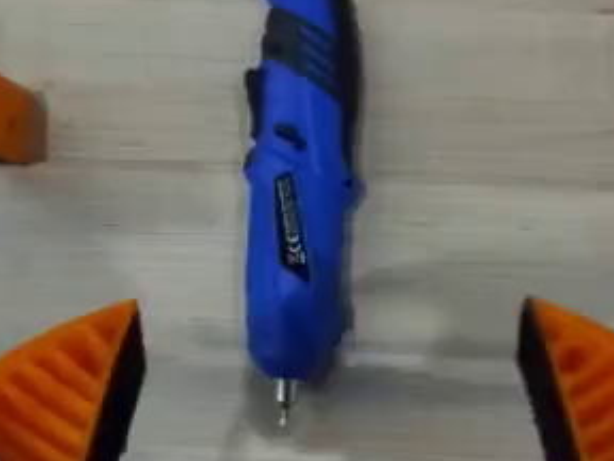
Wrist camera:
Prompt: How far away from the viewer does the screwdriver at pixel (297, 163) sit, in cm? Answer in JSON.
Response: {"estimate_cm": 36.7}

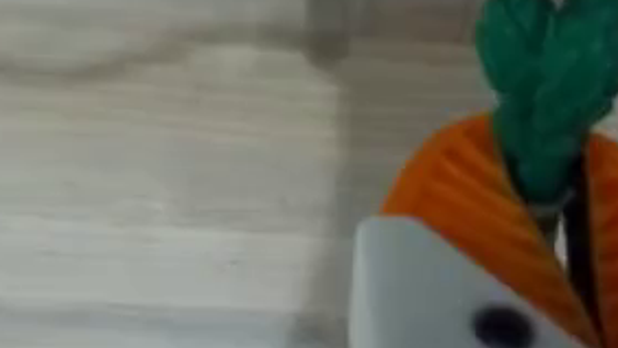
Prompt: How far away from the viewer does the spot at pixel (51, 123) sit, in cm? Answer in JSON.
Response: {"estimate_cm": 28.2}

